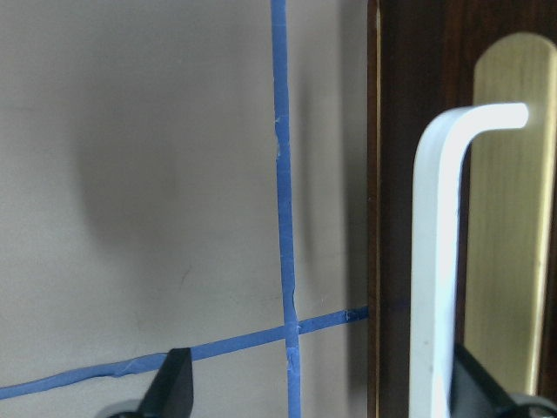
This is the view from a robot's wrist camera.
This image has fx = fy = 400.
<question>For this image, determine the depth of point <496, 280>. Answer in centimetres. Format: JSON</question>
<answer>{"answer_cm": 15.4}</answer>
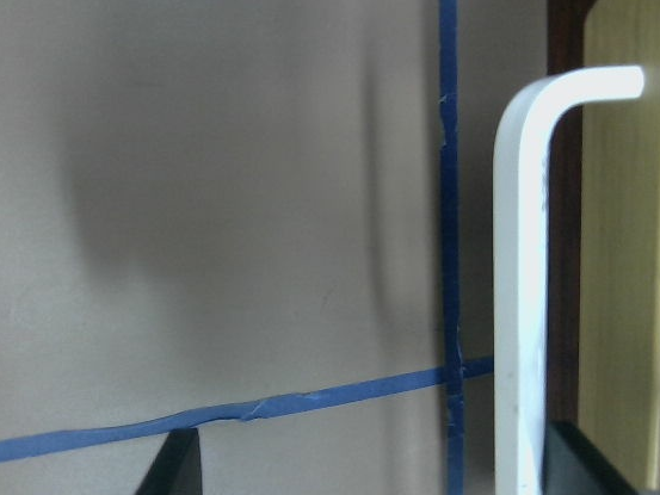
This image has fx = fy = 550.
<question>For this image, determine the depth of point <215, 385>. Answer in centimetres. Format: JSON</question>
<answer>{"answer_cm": 27.4}</answer>
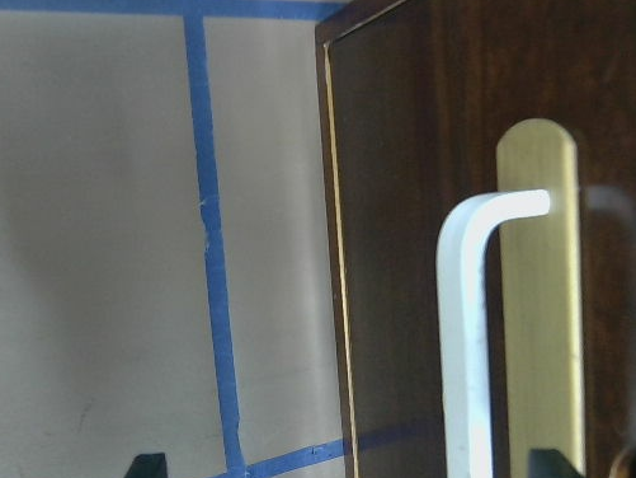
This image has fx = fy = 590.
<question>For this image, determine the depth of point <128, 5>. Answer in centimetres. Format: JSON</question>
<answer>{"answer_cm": 27.1}</answer>
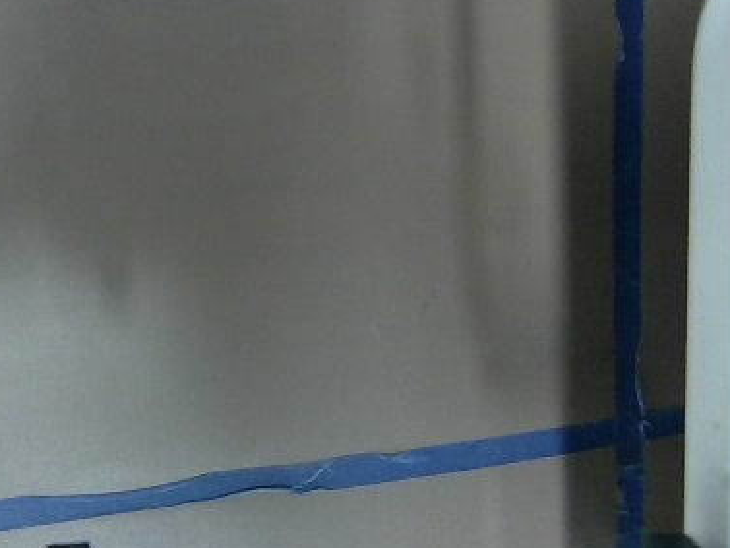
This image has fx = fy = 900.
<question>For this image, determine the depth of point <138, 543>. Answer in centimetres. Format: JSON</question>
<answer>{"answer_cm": 28.5}</answer>
